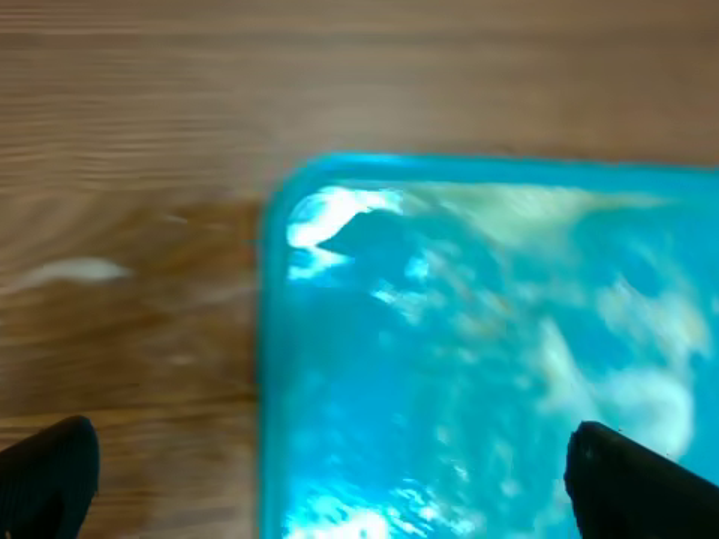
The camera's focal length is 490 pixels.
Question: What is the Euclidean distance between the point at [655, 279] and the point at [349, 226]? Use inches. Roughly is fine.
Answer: 9 in.

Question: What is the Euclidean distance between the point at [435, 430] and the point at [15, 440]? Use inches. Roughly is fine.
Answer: 10 in.

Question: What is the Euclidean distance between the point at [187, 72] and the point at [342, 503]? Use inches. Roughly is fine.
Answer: 11 in.

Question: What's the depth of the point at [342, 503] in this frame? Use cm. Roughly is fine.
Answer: 30 cm.

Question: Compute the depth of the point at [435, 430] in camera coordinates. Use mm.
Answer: 315 mm.

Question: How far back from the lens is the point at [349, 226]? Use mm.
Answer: 296 mm.

